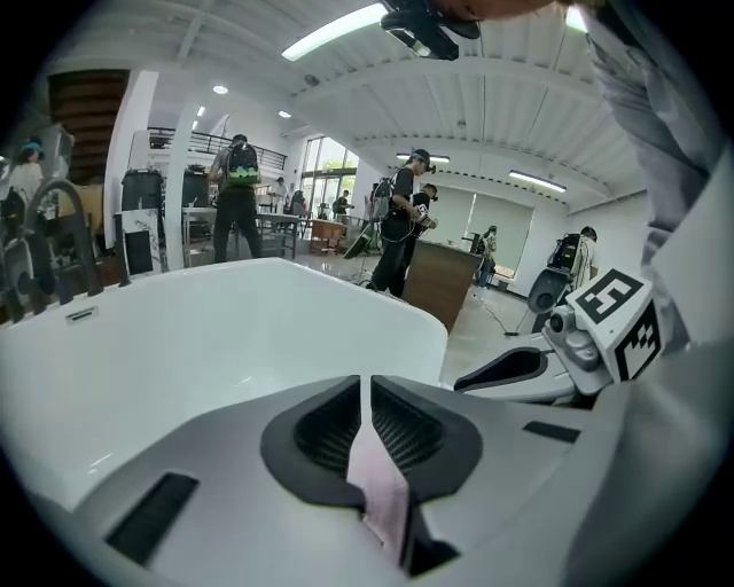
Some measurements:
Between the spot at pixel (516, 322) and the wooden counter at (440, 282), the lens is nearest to the wooden counter at (440, 282).
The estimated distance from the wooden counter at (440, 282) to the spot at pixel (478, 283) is 3.52m.
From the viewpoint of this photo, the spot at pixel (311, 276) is 0.61m away.
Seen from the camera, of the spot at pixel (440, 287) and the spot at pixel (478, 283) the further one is the spot at pixel (478, 283).
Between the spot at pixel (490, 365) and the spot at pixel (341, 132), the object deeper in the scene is the spot at pixel (341, 132).
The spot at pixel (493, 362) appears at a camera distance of 0.14m.
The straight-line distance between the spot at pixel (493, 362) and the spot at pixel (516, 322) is 2.93m.
